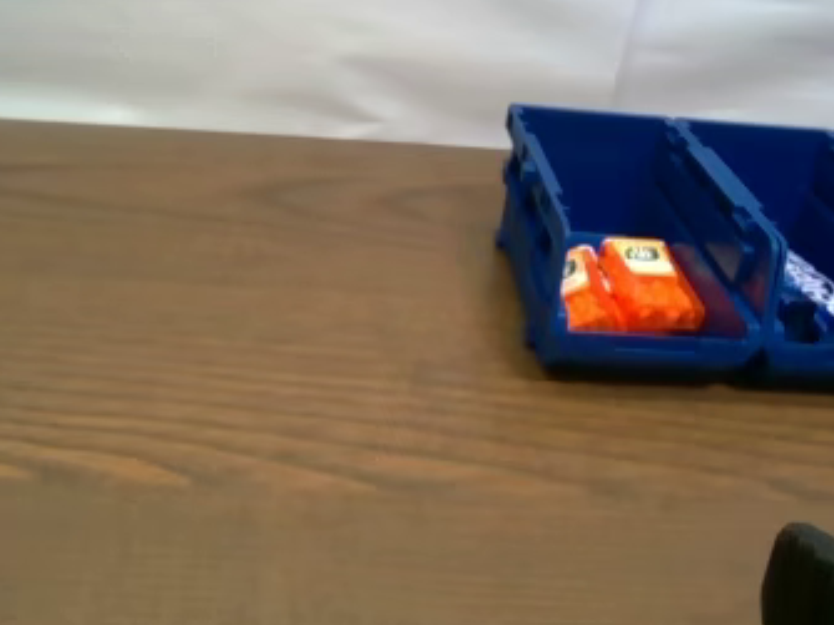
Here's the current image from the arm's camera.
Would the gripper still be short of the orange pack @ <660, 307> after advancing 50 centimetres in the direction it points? Nope
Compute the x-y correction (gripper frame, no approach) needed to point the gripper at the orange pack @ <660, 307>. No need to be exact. Right 13 centimetres, then down 11 centimetres
